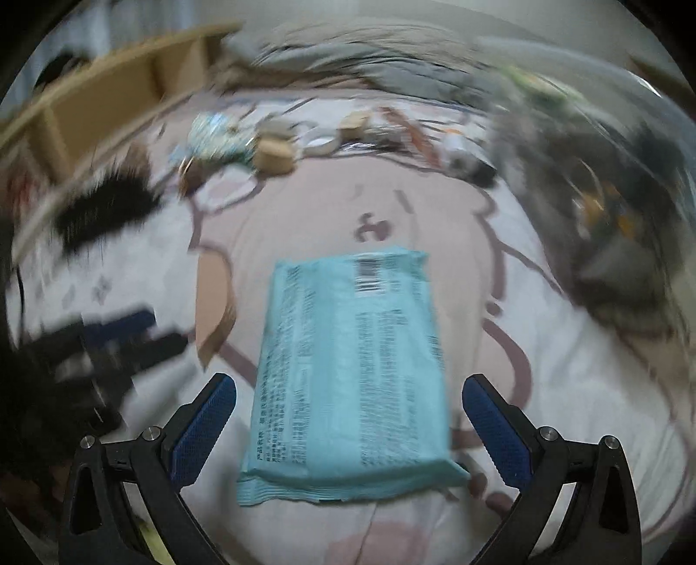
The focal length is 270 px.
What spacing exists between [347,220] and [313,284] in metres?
0.096

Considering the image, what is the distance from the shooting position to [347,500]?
10.0 centimetres

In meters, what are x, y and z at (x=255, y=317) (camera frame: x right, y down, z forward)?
(-0.061, 0.012, 0.164)

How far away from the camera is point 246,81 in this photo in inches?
24.16

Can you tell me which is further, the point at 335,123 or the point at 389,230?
the point at 335,123

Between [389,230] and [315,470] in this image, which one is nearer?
[315,470]

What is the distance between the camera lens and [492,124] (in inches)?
11.84

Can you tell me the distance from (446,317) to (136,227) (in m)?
0.337

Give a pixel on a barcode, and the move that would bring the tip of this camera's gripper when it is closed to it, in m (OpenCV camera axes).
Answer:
[368, 275], offset (0.009, -0.049, 0.016)

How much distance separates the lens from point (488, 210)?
24.0 cm

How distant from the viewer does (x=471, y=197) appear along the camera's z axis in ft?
0.831

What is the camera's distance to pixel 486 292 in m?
0.176

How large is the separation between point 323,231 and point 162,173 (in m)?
0.268

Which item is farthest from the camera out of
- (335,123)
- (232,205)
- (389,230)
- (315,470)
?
(335,123)

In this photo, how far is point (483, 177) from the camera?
26.7 cm

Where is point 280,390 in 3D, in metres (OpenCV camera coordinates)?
(-0.032, 0.043, 0.117)

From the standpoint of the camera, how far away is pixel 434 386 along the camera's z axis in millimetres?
110

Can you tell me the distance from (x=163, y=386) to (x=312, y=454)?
0.354 feet
